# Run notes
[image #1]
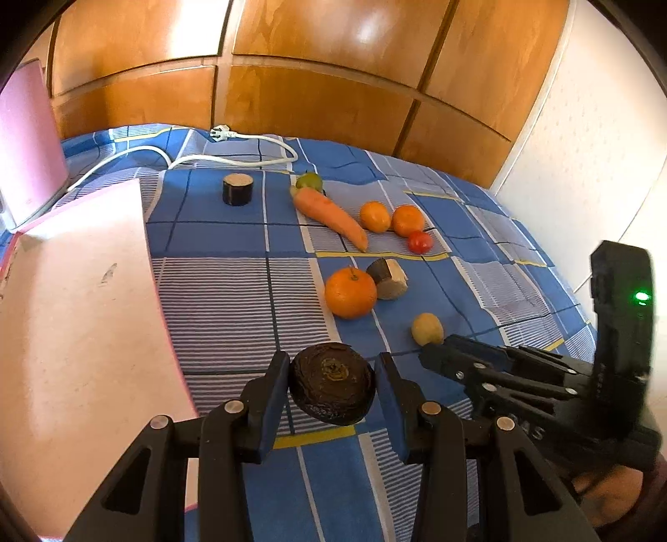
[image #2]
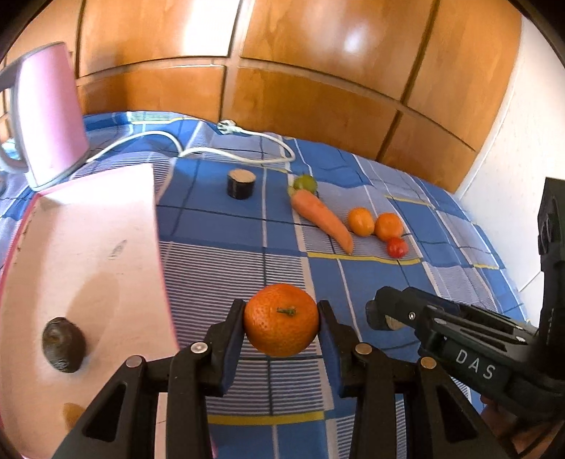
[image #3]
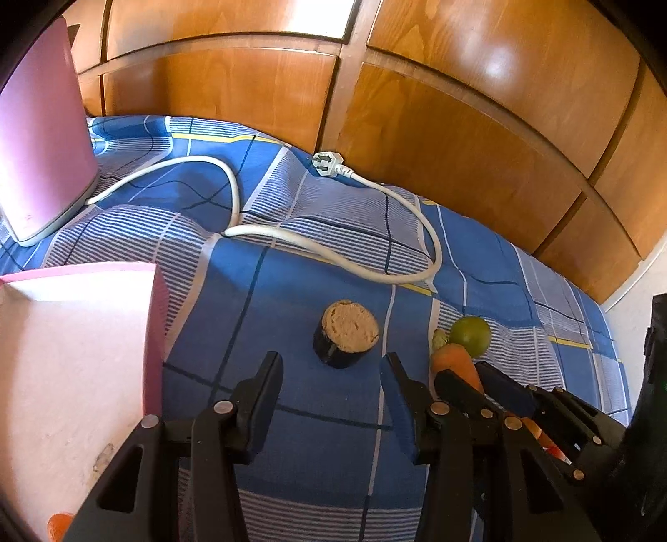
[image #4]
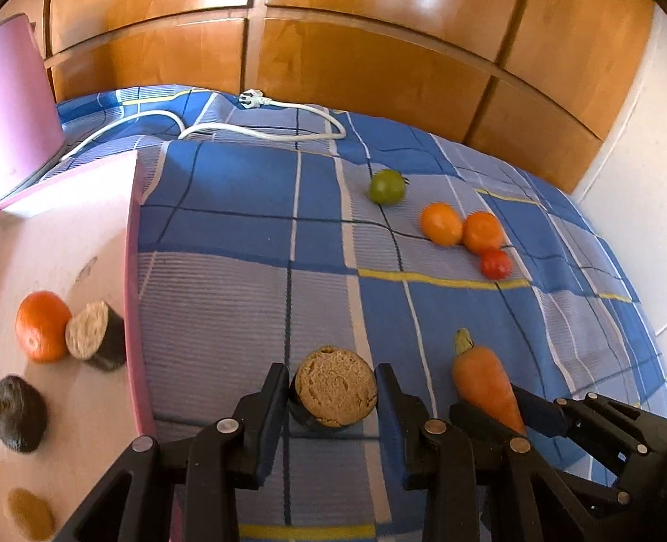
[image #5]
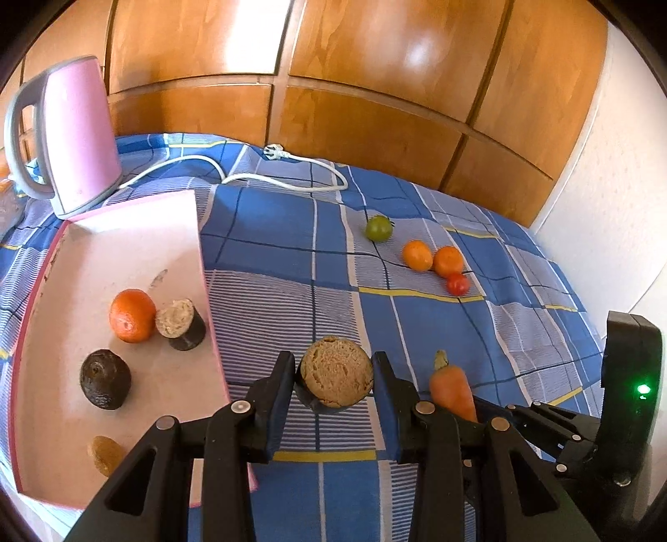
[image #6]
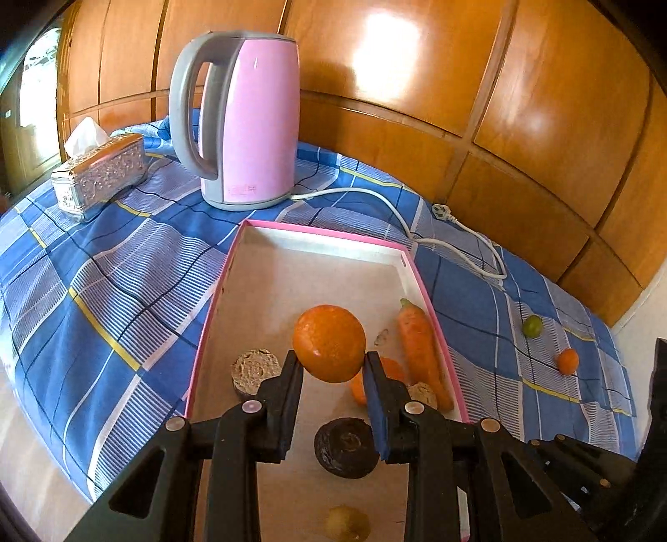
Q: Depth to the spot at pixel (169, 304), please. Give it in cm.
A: 19.7 cm
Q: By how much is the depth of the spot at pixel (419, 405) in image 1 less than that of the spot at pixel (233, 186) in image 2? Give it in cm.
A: 18.3 cm
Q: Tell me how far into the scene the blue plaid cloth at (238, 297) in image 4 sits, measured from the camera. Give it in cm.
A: 16.1 cm
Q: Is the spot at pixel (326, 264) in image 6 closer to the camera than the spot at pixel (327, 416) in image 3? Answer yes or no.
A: no
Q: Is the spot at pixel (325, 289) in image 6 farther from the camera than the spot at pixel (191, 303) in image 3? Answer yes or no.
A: yes
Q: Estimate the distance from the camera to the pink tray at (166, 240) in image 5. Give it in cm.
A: 22.6 cm
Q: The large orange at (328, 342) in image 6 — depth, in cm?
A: 10.2 cm
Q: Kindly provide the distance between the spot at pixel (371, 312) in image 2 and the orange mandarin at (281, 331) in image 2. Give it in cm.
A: 8.8 cm
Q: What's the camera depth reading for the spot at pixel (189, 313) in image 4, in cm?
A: 14.6 cm
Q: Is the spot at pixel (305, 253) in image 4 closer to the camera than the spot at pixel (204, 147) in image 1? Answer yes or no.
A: yes
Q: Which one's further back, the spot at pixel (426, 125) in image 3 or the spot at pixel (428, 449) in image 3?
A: the spot at pixel (426, 125) in image 3
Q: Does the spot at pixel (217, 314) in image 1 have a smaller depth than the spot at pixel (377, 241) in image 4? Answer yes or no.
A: yes
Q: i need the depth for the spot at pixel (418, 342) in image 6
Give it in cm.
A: 20.3 cm
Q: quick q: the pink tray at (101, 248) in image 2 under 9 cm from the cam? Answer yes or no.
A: no
